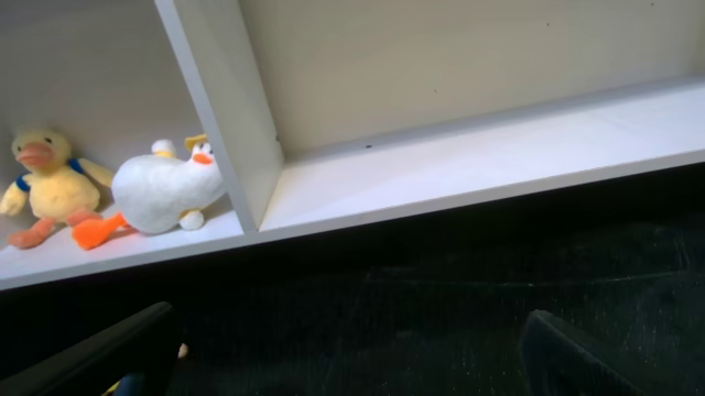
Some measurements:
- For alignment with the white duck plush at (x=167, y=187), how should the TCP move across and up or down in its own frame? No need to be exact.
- left: 17 centimetres; down: 7 centimetres
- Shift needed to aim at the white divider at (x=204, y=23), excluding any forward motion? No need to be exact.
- left: 12 centimetres; up: 6 centimetres
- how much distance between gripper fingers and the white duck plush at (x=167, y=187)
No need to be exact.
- 29 centimetres
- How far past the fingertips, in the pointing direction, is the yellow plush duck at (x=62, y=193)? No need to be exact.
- 28 centimetres
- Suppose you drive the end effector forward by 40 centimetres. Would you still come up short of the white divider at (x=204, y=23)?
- no
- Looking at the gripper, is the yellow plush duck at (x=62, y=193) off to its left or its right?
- left
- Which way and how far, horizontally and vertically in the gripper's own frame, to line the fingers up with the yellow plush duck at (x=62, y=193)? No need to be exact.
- left: 33 centimetres; down: 11 centimetres
